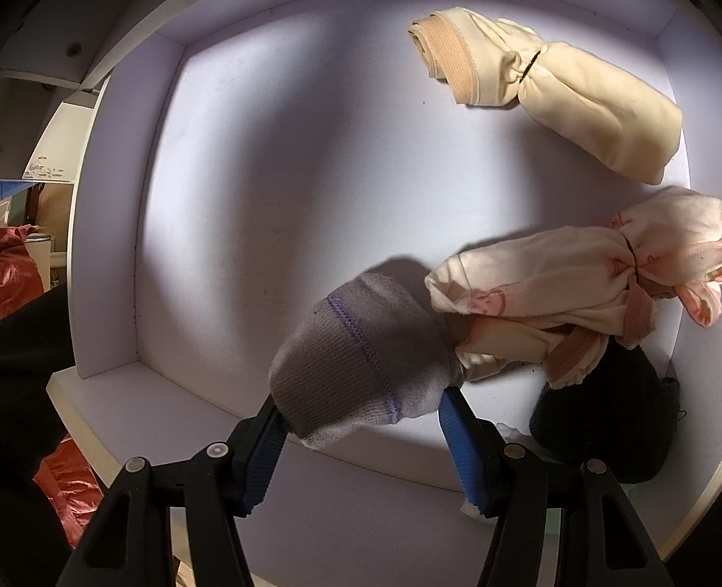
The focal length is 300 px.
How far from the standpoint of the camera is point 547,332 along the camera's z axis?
108mm

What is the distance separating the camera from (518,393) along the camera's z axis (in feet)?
0.428

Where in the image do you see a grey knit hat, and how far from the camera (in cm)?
(362, 352), 10.8 cm

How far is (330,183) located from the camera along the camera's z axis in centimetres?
15.0

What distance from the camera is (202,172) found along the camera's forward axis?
0.177 metres

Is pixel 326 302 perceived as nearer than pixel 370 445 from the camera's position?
Yes

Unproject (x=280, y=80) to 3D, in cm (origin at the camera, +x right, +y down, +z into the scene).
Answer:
(-5.2, -14.1, 15.4)

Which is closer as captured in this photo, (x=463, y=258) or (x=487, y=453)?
(x=487, y=453)

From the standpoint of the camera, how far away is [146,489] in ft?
0.159

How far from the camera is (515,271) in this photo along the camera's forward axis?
4.25 inches

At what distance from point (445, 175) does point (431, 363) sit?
3.45 inches

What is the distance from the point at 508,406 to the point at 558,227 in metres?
0.093

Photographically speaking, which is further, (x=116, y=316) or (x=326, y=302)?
(x=116, y=316)

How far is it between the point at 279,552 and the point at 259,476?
75mm

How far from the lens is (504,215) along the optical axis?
12.5 centimetres

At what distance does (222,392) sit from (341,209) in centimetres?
15.2

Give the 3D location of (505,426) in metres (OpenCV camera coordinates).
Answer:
(0.078, 0.071, 0.135)

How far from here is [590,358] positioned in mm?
98
